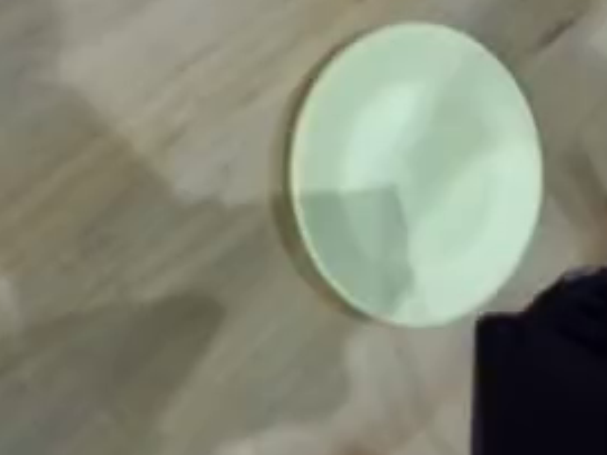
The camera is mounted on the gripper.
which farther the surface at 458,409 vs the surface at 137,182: surface at 458,409
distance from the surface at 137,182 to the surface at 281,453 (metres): 0.108
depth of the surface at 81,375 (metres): 0.268
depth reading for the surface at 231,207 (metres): 0.286
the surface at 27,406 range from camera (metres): 0.262
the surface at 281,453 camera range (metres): 0.299
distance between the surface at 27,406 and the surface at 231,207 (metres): 0.086
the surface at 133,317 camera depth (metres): 0.274
